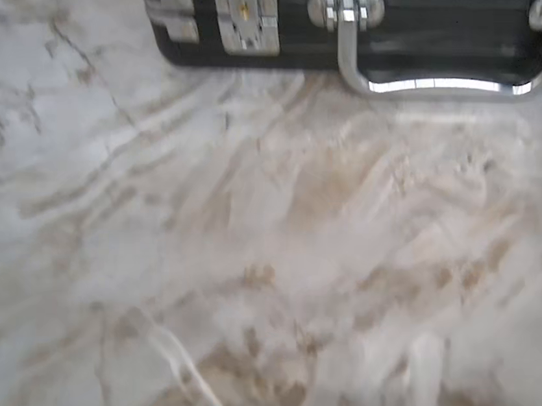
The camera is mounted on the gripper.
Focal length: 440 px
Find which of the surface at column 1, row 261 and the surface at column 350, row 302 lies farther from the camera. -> surface at column 1, row 261
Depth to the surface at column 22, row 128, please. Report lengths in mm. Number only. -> 236
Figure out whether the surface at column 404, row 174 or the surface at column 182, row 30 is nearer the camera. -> surface at column 404, row 174
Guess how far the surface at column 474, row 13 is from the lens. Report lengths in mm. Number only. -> 208
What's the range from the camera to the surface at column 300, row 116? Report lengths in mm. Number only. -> 224
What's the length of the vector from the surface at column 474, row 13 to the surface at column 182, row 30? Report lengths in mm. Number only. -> 142
